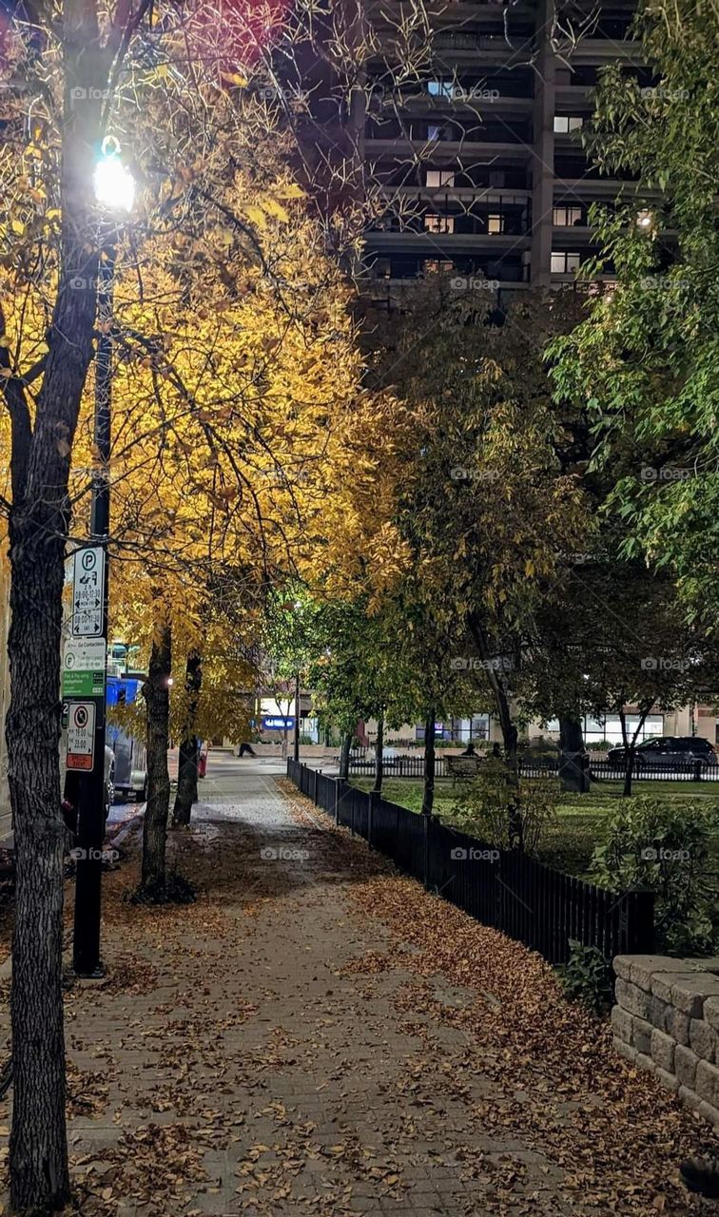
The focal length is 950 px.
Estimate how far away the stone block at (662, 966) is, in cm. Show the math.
Opposite edges: (631, 973), (690, 972)
Physical size ≈ 37.7 cm
Size in pixels = sqrt((690 - 631)^2 + (973 - 972)^2) = 59 px
Distance = focal length * physical size / size in pixels = 950 * 37.7 / 59 = 607.0 cm
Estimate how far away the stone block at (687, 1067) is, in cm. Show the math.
Opposite edges: (687, 1047), (682, 1085)
Physical size ≈ 22.1 cm
Size in pixels = sqrt((687 - 682)^2 + (1085 - 1047)^2) = 38 px
Distance = focal length * physical size / size in pixels = 950 * 22.1 / 38 = 552.5 cm
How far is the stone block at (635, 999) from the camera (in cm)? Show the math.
Opposite edges: (616, 978), (647, 1020)
Physical size ≈ 33.8 cm
Size in pixels = sqrt((647 - 616)^2 + (1020 - 978)^2) = 52 px
Distance = focal length * physical size / size in pixels = 950 * 33.8 / 52 = 617.5 cm
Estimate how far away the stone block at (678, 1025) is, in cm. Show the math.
Opposite edges: (667, 1008), (689, 1048)
Physical size ≈ 26.6 cm
Size in pixels = sqrt((689 - 667)^2 + (1048 - 1008)^2) = 46 px
Distance = focal length * physical size / size in pixels = 950 * 26.6 / 46 = 549.3 cm
